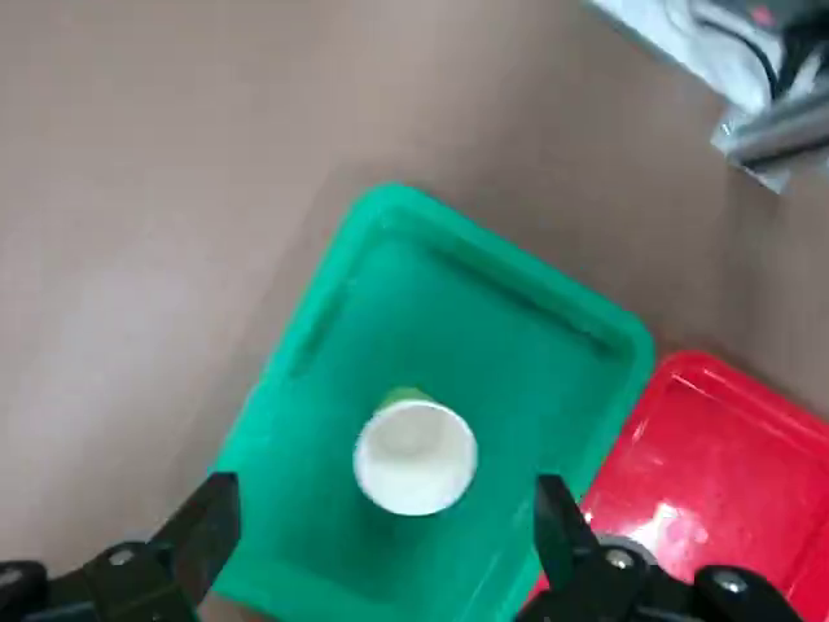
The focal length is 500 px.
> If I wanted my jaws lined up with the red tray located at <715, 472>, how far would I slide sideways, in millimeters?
It comes to 265 millimeters right.
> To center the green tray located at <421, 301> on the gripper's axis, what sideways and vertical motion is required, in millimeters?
The gripper should go 8 millimeters right and 32 millimeters up.
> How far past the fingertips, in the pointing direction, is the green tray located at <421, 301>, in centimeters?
Close to 25.7 centimeters.
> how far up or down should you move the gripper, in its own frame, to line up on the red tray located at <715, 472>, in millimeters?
In the gripper's own frame, the vertical correction needed to align with the red tray located at <715, 472> is 119 millimeters down.
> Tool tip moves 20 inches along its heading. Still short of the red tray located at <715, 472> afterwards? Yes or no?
No
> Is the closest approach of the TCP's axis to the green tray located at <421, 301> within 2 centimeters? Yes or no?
No
